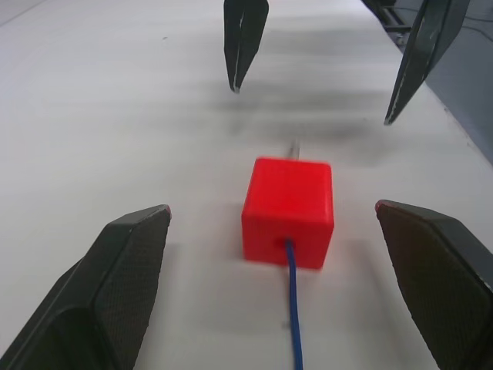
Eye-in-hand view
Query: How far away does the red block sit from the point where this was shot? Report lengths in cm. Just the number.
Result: 10.0
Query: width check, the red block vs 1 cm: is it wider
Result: yes
